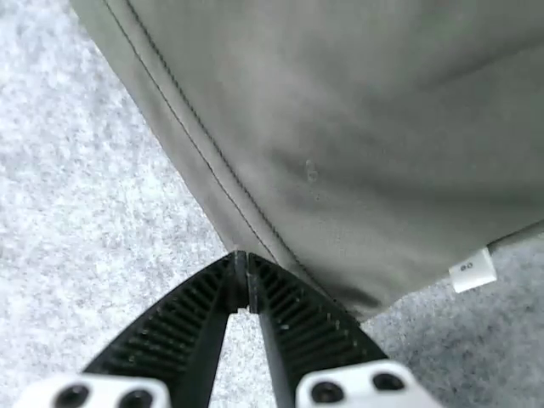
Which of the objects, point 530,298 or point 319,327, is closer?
point 319,327

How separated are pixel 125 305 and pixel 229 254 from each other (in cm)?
7.9

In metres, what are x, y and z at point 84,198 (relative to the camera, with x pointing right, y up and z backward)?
(-0.076, 0.000, -0.168)

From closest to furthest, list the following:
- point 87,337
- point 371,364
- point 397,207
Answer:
point 371,364 < point 397,207 < point 87,337

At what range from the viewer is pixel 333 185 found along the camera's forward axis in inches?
5.71

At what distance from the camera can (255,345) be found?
0.558 feet

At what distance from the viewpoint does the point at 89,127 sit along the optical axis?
6.31 inches

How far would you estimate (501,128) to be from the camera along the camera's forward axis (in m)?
0.140

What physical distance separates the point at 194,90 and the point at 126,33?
0.032 m

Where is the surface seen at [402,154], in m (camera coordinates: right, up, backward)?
(0.052, 0.017, -0.143)

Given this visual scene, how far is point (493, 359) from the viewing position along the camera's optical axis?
0.160 meters

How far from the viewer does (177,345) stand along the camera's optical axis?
8.6 cm

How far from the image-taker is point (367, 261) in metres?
0.147

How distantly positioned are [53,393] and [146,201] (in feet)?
0.334

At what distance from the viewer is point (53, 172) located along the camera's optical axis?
0.167m

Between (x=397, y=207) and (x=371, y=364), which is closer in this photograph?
(x=371, y=364)

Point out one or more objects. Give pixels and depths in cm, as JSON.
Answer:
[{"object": "olive shirt", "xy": [357, 127], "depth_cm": 14.4}, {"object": "small white tag", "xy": [472, 270], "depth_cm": 15.0}]

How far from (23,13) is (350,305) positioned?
0.175 metres
